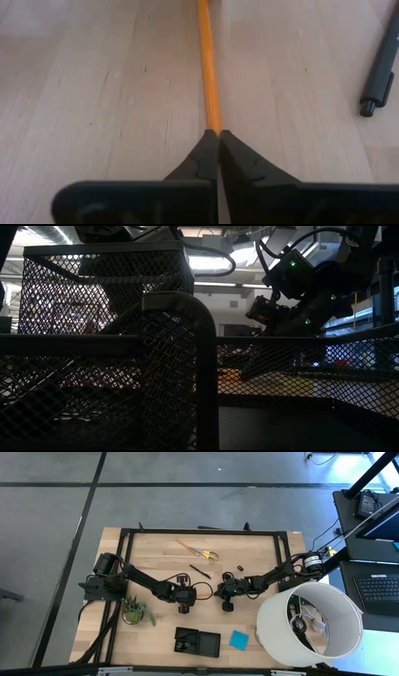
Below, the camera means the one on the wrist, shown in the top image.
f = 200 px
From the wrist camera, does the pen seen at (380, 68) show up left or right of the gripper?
Easy: right.
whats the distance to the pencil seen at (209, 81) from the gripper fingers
I'd put it at 3.9 cm.
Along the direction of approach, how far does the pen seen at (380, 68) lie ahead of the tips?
The pen seen at (380, 68): 3.2 cm.
